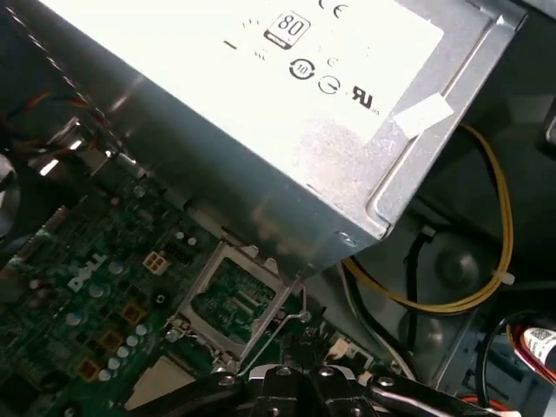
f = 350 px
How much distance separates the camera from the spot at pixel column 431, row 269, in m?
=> The camera is 0.235 m from the spot at pixel column 431, row 269.
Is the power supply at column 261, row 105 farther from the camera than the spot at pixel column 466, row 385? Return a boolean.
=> False
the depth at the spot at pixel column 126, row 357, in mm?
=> About 193 mm from the camera.
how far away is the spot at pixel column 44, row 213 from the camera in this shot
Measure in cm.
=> Looks like 16.0 cm.
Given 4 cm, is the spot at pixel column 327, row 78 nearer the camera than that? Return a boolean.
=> False
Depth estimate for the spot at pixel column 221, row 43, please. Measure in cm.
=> It's roughly 9.0 cm from the lens.
